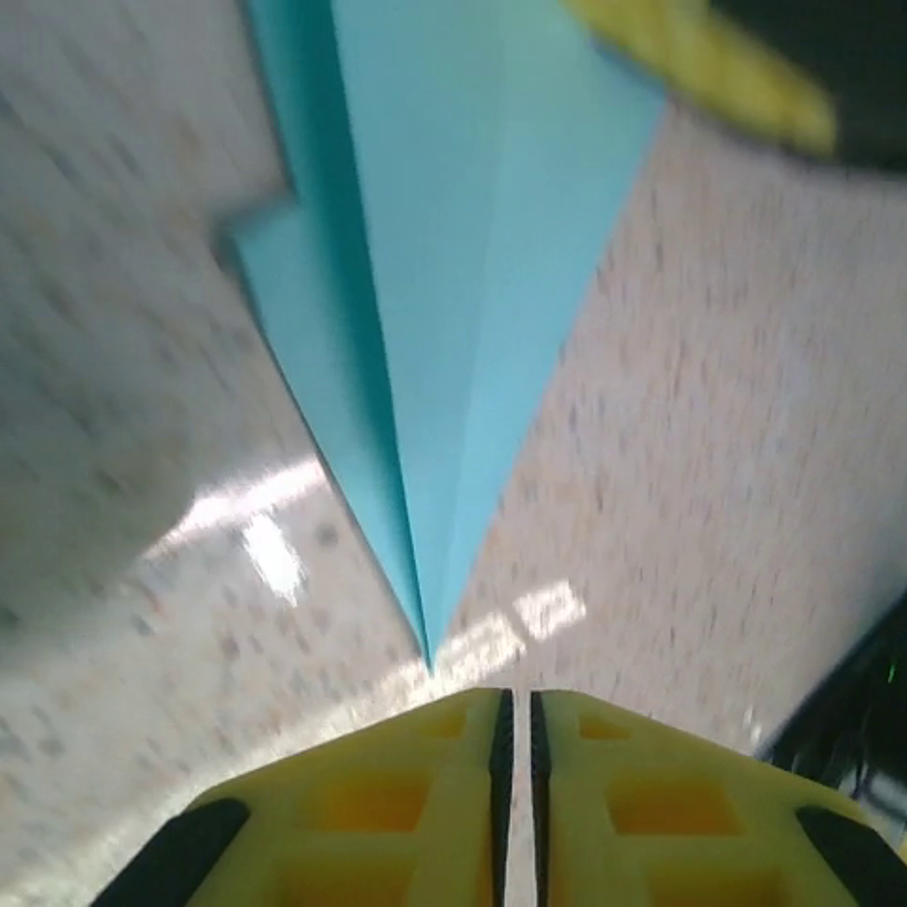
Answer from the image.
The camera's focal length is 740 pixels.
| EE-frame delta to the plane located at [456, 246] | 1 cm left, 5 cm up, 6 cm forward |
